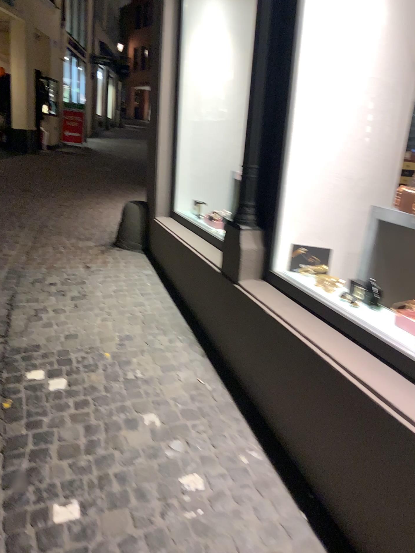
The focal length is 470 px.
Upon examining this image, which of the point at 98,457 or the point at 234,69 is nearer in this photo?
the point at 98,457

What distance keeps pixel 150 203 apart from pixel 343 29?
8.23 ft

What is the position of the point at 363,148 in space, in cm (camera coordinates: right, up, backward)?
(83, 68, -246)

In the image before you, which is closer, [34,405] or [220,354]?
[34,405]

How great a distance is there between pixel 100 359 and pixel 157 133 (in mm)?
2302

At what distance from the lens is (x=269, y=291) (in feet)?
7.94

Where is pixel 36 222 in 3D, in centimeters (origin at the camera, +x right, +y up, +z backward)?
(-179, 56, -486)

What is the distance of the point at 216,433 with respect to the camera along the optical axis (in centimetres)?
211

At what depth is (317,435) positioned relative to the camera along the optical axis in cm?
179

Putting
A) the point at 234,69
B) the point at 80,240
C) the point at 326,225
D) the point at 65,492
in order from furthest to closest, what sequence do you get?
the point at 80,240 → the point at 234,69 → the point at 326,225 → the point at 65,492

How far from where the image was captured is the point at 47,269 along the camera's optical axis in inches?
153

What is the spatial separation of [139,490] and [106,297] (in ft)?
6.32

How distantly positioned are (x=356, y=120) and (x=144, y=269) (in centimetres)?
232

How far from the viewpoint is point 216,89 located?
4108mm

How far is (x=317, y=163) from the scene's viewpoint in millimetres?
2419

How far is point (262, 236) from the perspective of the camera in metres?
2.49

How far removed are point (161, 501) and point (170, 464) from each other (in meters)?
0.20

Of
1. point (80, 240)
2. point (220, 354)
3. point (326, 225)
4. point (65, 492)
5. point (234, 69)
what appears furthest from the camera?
point (80, 240)

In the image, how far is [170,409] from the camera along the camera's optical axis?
7.36ft

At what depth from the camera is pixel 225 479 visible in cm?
184

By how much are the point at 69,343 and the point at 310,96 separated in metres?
1.93

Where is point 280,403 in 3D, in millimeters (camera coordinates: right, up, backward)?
(321, -559, -2063)

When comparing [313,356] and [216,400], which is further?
[216,400]
